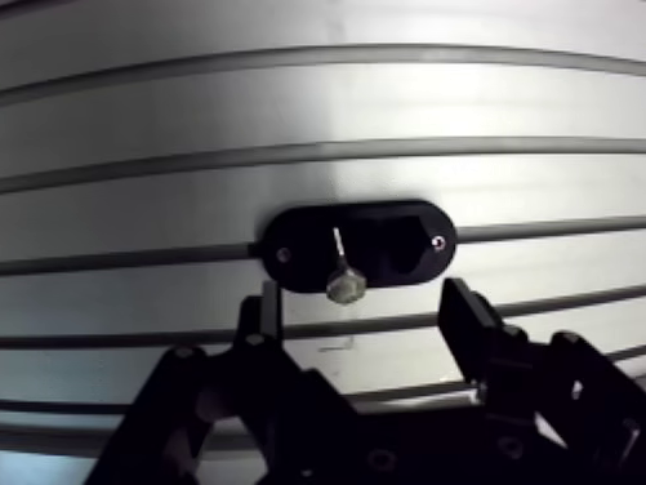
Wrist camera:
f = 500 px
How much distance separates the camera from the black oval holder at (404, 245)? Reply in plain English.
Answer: Relative to the camera, the black oval holder at (404, 245) sits at a depth of 0.255 metres.
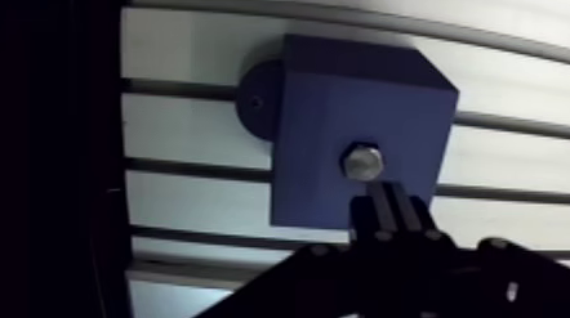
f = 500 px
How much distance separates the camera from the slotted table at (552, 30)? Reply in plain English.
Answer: Relative to the camera, the slotted table at (552, 30) sits at a depth of 0.256 metres.
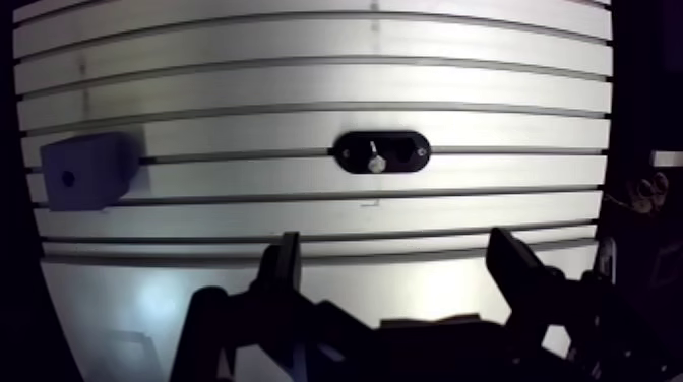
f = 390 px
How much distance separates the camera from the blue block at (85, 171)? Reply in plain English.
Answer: Relative to the camera, the blue block at (85, 171) sits at a depth of 0.350 metres.
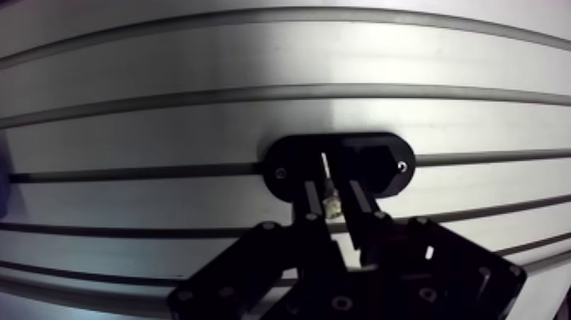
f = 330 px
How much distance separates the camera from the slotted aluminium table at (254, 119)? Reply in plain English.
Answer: Relative to the camera, the slotted aluminium table at (254, 119) sits at a depth of 0.209 metres.
